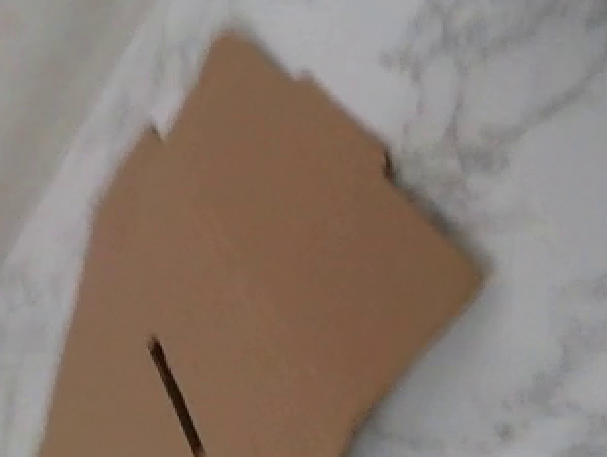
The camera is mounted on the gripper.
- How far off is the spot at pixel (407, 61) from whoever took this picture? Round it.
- Approx. 22 cm
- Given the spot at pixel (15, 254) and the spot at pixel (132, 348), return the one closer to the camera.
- The spot at pixel (132, 348)
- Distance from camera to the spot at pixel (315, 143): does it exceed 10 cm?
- Yes
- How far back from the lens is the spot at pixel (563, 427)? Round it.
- Approx. 16 cm
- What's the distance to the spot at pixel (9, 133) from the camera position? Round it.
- Approx. 49 cm
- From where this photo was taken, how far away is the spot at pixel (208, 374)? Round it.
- Approx. 28 cm
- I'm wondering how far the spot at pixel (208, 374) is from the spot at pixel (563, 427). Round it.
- Approx. 14 cm
